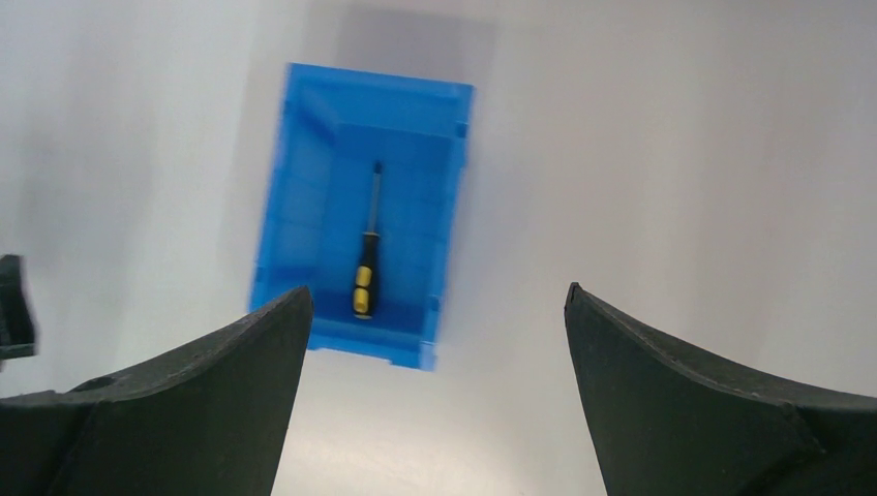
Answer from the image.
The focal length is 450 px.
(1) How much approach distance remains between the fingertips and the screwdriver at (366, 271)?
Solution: approx. 17.5 centimeters
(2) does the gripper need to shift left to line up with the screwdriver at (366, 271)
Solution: yes
